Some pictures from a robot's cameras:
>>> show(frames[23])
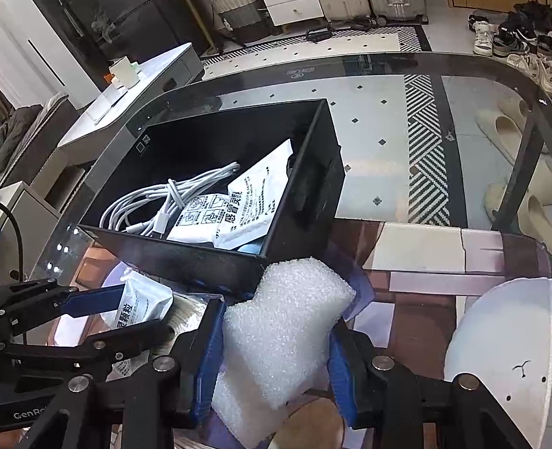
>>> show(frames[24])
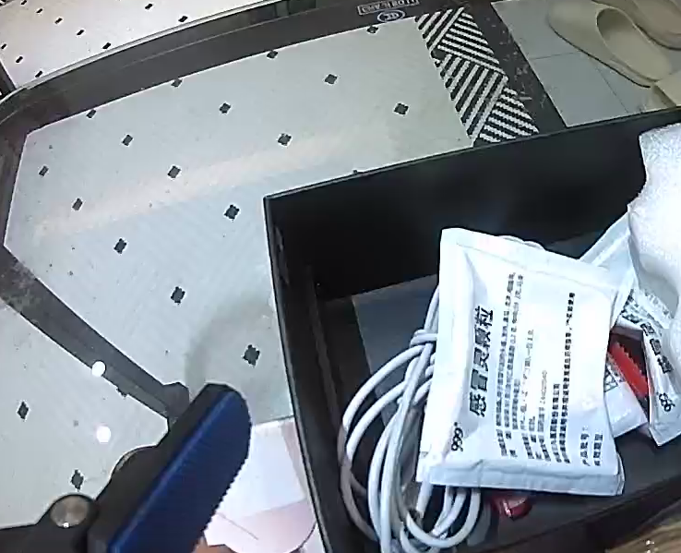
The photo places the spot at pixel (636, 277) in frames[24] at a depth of 188 millimetres.
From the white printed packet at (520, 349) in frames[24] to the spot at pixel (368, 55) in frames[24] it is 821 millimetres.
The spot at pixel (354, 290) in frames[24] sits 232 millimetres from the camera.
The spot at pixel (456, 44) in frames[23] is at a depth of 1070 millimetres.
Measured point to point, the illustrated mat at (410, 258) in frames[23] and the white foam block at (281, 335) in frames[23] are 122 millimetres apart.
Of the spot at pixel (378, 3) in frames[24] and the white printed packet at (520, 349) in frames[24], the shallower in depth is the white printed packet at (520, 349) in frames[24].
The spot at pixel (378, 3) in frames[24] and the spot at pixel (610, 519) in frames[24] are 336 millimetres apart.
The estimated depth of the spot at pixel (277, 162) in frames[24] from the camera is 877 millimetres.
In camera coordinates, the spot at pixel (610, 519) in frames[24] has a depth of 171 millimetres.
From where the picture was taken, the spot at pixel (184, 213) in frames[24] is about 852 millimetres away.
